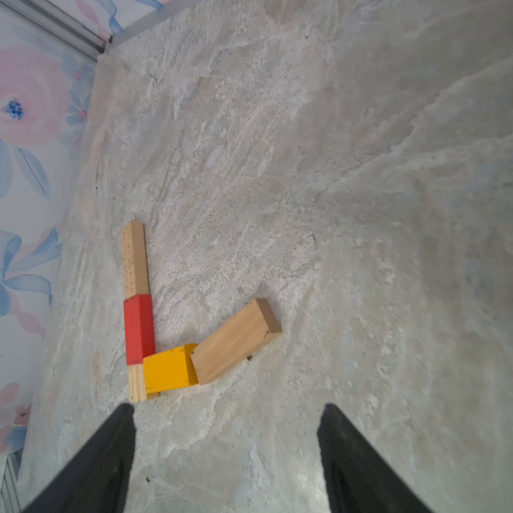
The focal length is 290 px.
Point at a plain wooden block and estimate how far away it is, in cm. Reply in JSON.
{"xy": [252, 328], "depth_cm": 18.8}
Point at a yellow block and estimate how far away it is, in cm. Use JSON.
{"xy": [169, 367], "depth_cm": 23.7}
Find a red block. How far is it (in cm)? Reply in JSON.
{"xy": [138, 307], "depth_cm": 27.7}
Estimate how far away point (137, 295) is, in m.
0.282
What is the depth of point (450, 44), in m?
0.143
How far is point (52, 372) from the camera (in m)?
0.443
